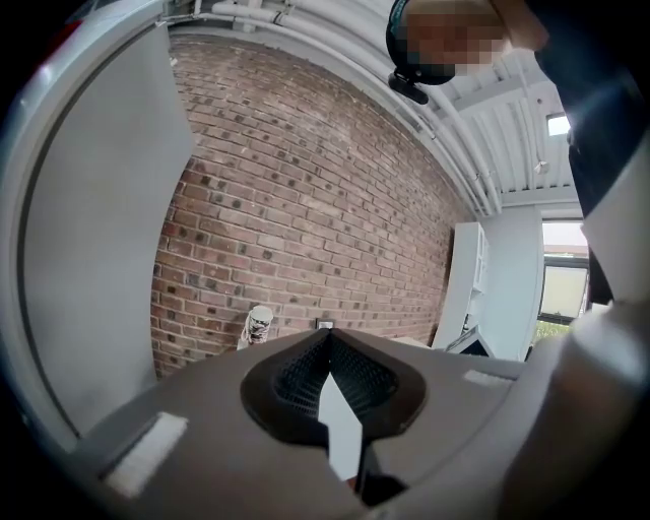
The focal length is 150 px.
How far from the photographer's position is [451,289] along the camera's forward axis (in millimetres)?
1226

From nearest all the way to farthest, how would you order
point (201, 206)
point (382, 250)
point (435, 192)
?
point (201, 206) → point (382, 250) → point (435, 192)

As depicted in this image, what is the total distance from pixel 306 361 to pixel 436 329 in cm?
188.5

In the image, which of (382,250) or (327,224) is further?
(382,250)

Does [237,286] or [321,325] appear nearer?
[237,286]

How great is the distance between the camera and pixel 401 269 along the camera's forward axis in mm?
1001

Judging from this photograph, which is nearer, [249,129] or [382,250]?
[249,129]

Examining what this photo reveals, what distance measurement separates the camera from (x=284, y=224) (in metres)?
0.645

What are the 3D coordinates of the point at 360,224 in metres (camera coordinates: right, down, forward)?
(0.184, -0.177, 0.819)

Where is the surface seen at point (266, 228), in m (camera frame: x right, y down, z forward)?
(-0.250, -0.123, 0.612)

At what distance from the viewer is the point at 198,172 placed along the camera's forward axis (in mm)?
467

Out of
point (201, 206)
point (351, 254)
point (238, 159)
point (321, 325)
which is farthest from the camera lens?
point (351, 254)

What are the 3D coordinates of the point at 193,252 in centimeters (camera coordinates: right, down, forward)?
(-51.7, -1.9, 48.9)

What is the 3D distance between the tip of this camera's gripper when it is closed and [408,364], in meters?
0.059

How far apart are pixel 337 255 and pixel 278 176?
46.5 cm

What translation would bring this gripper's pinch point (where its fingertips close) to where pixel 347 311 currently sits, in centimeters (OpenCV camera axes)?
(11.1, 24.6, 70.9)

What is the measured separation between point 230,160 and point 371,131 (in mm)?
885

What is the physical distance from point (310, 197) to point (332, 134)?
16.32 inches

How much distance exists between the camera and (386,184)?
89.9 centimetres

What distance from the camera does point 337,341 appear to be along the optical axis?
0.096 meters

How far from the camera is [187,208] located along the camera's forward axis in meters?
0.465

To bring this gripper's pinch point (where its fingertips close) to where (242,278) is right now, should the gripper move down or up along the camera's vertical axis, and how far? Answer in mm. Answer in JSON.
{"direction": "down", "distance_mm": 35}

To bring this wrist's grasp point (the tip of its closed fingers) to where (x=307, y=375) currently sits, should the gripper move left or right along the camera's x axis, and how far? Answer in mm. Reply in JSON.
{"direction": "left", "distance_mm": 19}

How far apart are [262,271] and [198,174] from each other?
49.1 cm

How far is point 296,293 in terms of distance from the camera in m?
0.685

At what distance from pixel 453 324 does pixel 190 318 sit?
1892mm

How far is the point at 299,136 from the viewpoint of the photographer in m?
0.637
